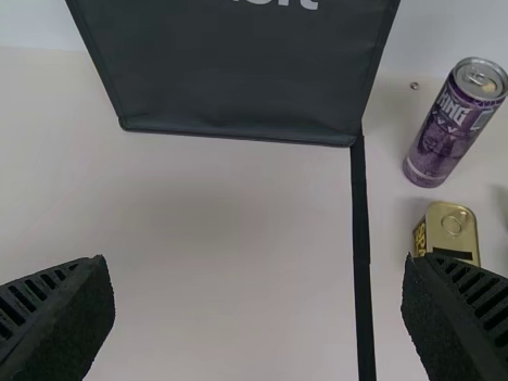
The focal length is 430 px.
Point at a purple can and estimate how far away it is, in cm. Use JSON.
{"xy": [474, 90], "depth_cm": 39.3}
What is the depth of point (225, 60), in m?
0.428
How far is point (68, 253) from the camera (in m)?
0.453
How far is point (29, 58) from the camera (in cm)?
56.4
